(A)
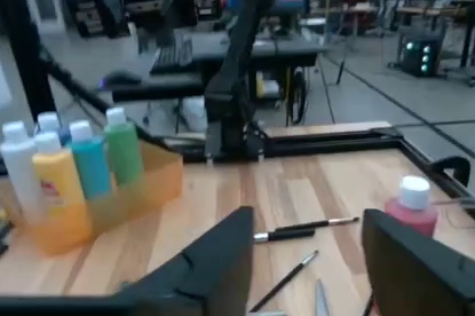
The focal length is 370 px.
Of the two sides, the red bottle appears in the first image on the right.
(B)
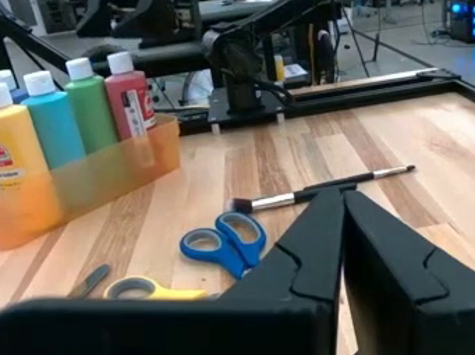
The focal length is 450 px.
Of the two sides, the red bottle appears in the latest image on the left.
